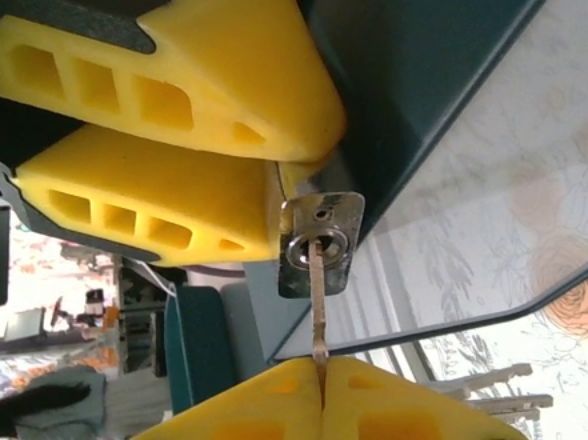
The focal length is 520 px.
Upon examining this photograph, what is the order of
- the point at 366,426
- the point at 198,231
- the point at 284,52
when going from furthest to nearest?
the point at 198,231
the point at 284,52
the point at 366,426

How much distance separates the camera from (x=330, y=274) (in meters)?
0.108

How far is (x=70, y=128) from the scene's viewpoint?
0.410 feet

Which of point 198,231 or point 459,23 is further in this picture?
point 198,231

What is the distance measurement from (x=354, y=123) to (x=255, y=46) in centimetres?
2.7

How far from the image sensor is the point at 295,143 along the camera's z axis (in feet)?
0.305

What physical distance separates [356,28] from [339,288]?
54mm

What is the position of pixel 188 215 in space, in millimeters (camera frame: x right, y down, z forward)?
(-23, -1, 116)

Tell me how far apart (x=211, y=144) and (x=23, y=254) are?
4.189 meters

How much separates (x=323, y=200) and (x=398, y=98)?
23 mm

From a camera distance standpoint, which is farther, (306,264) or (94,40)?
(306,264)

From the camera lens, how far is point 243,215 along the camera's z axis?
11.9 cm

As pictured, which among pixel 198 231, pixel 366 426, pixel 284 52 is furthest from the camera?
pixel 198 231

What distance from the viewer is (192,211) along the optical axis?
0.117 meters

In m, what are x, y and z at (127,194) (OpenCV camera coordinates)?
(-0.037, -0.006, 0.117)

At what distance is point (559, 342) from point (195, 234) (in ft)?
0.552

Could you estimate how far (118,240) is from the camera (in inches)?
5.06

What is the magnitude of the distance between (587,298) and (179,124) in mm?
177

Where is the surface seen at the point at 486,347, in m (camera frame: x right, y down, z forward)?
(0.094, 0.062, 0.255)

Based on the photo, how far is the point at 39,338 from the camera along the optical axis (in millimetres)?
3474

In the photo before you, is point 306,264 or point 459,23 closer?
point 459,23

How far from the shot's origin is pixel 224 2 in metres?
0.086

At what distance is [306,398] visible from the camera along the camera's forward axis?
76 mm
